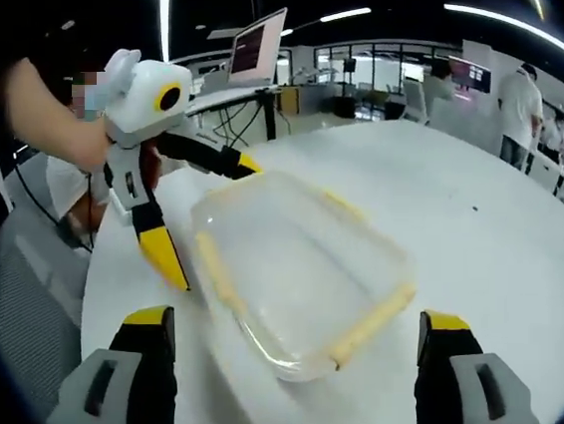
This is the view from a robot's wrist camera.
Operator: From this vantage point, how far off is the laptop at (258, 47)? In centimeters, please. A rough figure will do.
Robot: about 49 centimeters
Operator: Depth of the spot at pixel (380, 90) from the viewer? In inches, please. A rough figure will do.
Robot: about 153 inches
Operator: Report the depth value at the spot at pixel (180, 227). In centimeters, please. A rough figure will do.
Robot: about 28 centimeters
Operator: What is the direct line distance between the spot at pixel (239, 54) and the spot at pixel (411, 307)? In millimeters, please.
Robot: about 824 millimeters
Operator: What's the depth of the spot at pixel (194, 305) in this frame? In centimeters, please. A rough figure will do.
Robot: about 18 centimeters
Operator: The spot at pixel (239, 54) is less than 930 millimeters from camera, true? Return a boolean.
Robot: true
